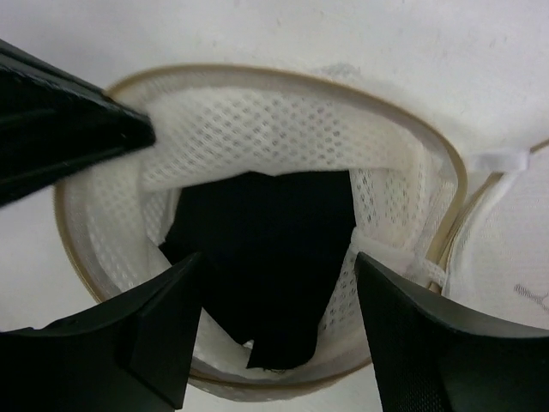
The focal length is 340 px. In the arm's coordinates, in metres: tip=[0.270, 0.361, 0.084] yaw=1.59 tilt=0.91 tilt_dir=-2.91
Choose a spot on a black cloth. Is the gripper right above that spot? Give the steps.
Black cloth: pixel (271, 235)
Where the gripper would land: (284, 249)
Error right in the image ≈ -0.006 m
Error up in the image ≈ 0.007 m
Image right, in the arm's axes = (cos(yaw), sin(yaw)) = (cos(1.59), sin(1.59)) = (-0.019, 1.000)
Image up, in the arm's axes = (-sin(yaw), cos(yaw)) = (-1.000, -0.019)
Move = error right × image right + error up × image up = -0.006 × (-0.019, 1.000) + 0.007 × (-1.000, -0.019) = (-0.007, -0.006) m
New position = tip + move = (0.270, 0.361) + (-0.007, -0.006) = (0.263, 0.355) m
Length of the move = √((-0.007)² + (-0.006)²) = 0.009 m
Lined up (within 0.02 m)? 0.009 < 0.02, so yes
